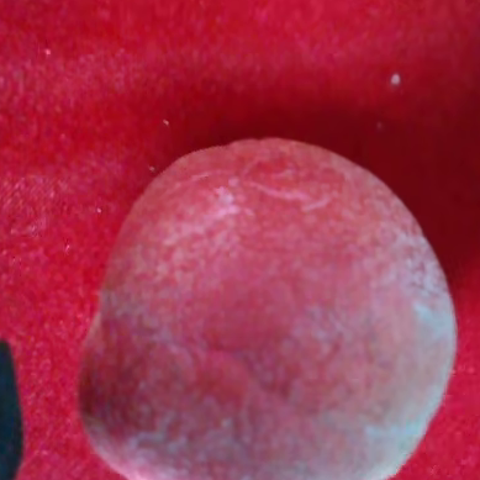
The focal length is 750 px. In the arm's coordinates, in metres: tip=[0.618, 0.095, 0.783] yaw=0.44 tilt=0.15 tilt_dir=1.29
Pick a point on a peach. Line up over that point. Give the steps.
Peach: pixel (270, 346)
Going straight down, the gripper lands at: (334, 384)
Error right in the picture ≈ -0.010 m
Error up in the picture ≈ 0.011 m
Picture right, in the arm's axes = (cos(yaw), sin(yaw)) = (cos(0.44), sin(0.44)) = (0.905, 0.426)
Picture up, in the arm's axes = (-sin(yaw), cos(yaw)) = (-0.426, 0.905)
Move = error right × picture right + error up × picture up = -0.010 × (0.905, 0.426) + 0.011 × (-0.426, 0.905) = (-0.014, 0.006) m
Target = tip + move = (0.618, 0.095) + (-0.014, 0.006) = (0.604, 0.101) m
Length of the move = √((-0.014)² + 0.006²) = 0.015 m
Already lined up (within 0.02 m)? 0.015 < 0.02, so yes
